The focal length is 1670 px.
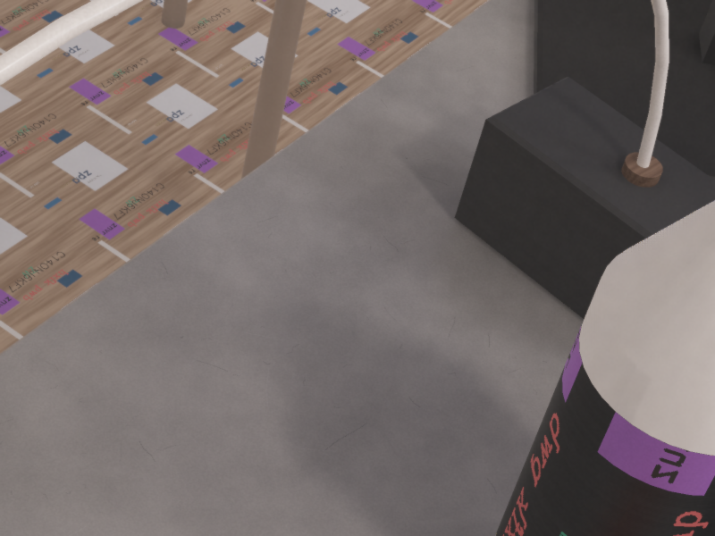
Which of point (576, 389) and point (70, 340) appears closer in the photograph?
point (576, 389)

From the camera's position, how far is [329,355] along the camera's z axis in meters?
0.64

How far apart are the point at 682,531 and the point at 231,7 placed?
63.34 inches

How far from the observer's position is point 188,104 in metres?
1.88

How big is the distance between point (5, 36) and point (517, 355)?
1.37 meters

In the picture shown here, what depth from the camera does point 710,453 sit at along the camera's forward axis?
47.1 centimetres

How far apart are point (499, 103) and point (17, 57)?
453 mm

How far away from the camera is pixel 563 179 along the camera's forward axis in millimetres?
652

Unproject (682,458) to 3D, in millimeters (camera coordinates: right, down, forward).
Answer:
(92, 54, 474)

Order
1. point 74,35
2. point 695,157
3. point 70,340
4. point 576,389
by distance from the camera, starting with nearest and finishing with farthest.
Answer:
point 74,35, point 576,389, point 70,340, point 695,157

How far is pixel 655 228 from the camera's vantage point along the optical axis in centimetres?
63.7

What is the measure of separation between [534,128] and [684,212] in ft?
0.23

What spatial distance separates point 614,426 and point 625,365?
0.071ft

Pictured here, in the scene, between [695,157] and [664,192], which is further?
[695,157]

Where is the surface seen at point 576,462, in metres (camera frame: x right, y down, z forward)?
(0.065, 0.058, 0.498)

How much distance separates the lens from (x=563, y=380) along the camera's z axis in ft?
1.66

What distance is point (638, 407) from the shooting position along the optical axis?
1.541ft

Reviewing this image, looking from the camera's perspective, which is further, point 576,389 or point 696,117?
point 696,117

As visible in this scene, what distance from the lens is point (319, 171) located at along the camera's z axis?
713 mm

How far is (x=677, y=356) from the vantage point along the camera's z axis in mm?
458

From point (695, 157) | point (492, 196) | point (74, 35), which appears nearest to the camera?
point (74, 35)

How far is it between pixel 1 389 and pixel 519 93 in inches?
12.03

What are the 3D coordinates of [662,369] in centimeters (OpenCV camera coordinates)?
(8.4, 2.8, 46.0)
